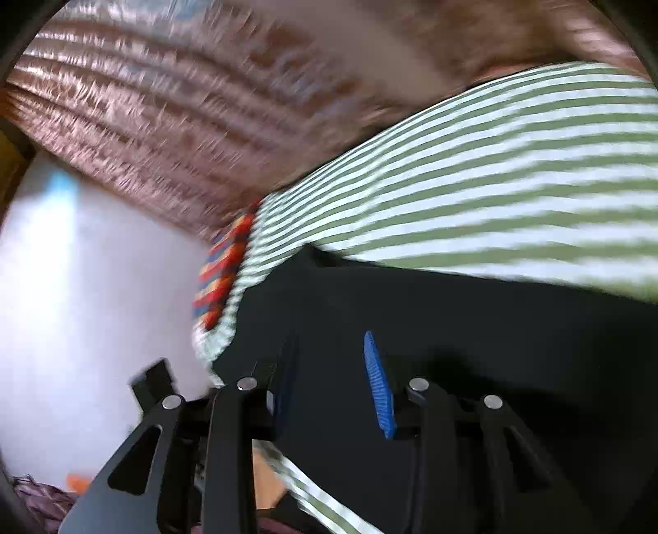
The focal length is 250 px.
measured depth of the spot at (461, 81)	25 cm
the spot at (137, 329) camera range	137 cm
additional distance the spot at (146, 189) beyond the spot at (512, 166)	58 cm
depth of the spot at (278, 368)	10 cm
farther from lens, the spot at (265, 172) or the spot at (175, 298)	the spot at (175, 298)
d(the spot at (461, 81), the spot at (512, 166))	19 cm
